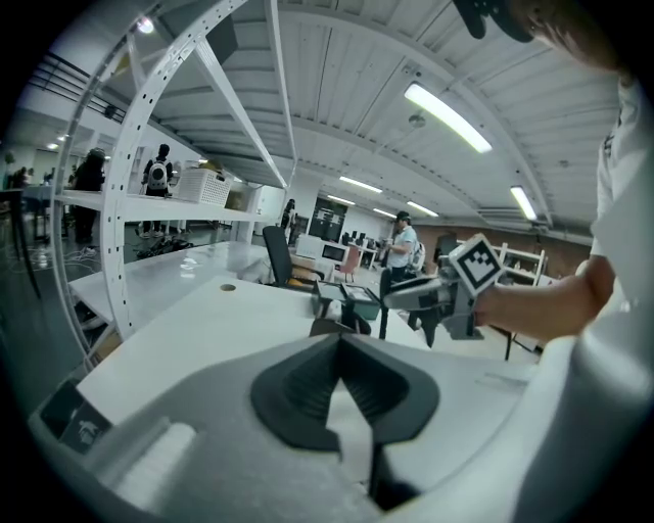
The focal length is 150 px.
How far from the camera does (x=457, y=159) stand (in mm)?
2013

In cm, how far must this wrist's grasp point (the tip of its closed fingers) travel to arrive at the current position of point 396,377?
6.1

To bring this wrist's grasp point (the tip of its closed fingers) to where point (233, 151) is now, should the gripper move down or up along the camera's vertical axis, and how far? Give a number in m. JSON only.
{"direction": "up", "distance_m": 0.828}

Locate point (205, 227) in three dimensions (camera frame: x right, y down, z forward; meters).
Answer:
(-3.763, -0.945, 3.724)

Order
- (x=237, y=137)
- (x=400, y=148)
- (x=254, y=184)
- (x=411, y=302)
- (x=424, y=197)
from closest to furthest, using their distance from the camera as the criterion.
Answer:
1. (x=411, y=302)
2. (x=237, y=137)
3. (x=254, y=184)
4. (x=400, y=148)
5. (x=424, y=197)

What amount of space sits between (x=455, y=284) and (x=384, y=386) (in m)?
0.207

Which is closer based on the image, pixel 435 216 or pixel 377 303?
pixel 377 303

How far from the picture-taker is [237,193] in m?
1.157

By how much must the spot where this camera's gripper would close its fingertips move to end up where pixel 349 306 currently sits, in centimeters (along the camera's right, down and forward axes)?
(2.6, 4.9, 21.2)

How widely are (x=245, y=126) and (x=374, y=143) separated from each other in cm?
272.9

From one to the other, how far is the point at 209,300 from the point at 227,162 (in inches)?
51.21

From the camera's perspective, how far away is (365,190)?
4.326 m

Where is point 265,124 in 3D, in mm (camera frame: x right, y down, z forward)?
(-622, -1225, 1059)

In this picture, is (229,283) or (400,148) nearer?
(229,283)

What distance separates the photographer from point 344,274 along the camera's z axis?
349.9cm

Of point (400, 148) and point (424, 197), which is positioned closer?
point (400, 148)

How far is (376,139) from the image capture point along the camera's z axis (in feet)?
7.710

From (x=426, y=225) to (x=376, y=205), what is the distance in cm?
180.6

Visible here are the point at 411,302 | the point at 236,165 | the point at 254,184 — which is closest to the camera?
the point at 411,302

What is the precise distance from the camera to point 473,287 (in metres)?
0.168

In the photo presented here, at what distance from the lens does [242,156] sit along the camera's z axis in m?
0.922

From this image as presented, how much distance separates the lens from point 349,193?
14.296 ft

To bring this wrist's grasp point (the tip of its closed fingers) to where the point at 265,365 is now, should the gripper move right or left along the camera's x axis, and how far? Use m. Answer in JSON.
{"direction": "left", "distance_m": 0.039}

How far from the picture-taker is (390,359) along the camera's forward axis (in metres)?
0.064

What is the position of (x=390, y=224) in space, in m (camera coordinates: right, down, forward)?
(1.761, -1.094, 4.570)

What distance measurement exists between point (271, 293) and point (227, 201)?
1025mm

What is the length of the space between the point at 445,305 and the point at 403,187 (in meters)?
4.761
